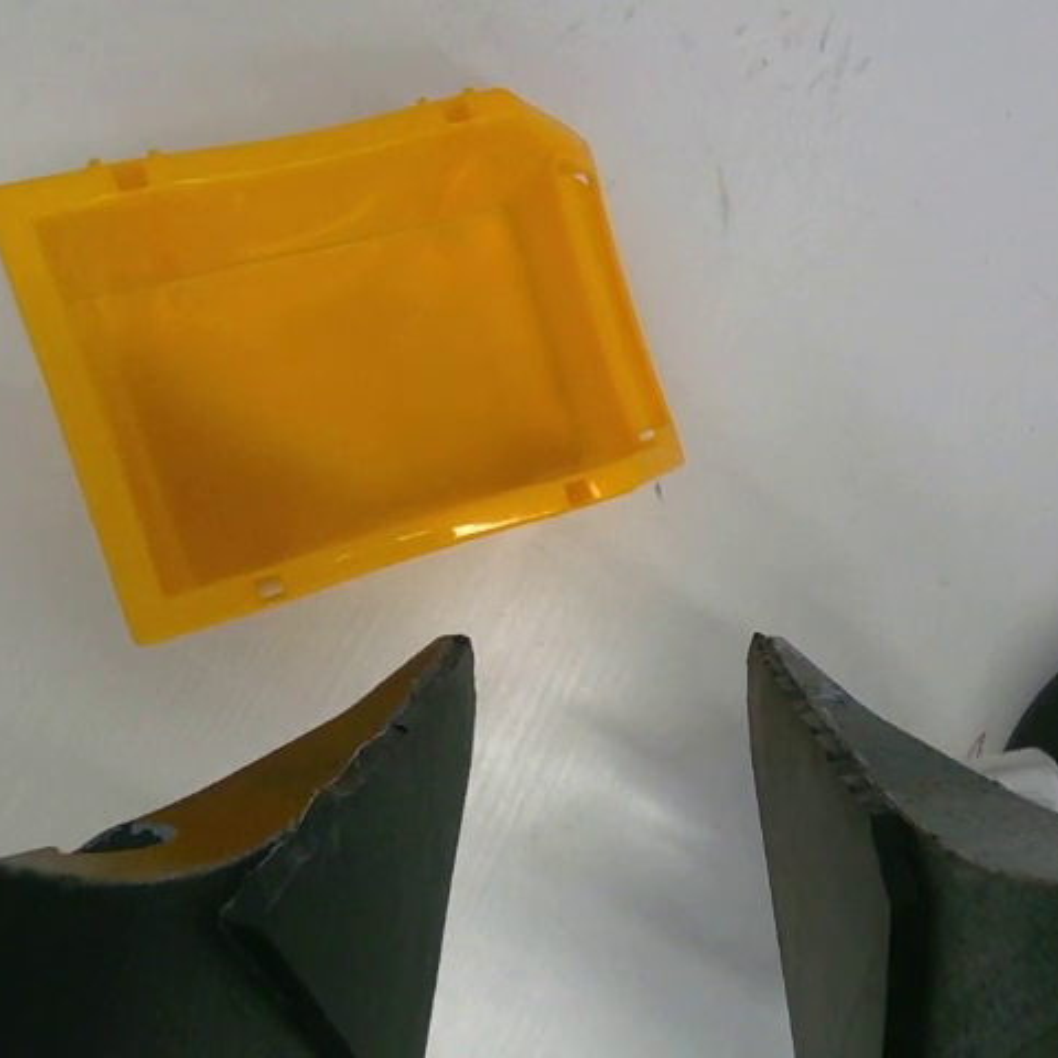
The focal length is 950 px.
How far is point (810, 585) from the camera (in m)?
0.389
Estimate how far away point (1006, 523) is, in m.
0.420
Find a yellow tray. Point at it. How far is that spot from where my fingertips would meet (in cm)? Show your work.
Where the fingertips would meet: at (609, 670), depth ~ 14.9 cm
Yellow tray: at (325, 307), depth ~ 33.3 cm
Ahead = object depth - fingertip depth = 33.3 - 14.9 = 18.4 cm
Right of the fingertips ~ -10.2 cm
Down from the fingertips ~ -10.5 cm
Total distance = sqrt(ahead**2 + right**2 + down**2) = sqrt(18.4**2 + (-10.2)**2 + (-10.5)**2) = 23.5 cm
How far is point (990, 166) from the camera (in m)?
0.426
